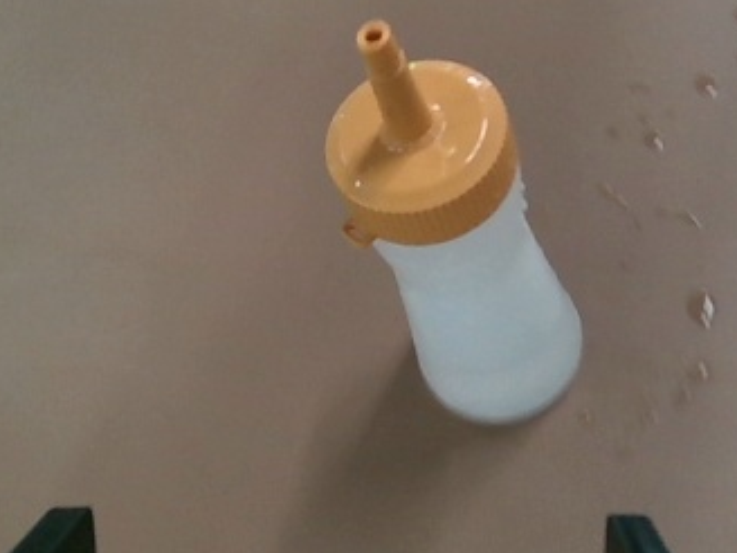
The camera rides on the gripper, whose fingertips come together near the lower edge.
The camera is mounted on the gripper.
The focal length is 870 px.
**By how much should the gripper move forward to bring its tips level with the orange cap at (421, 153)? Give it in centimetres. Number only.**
9.3

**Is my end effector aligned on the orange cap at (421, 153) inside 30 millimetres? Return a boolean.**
False

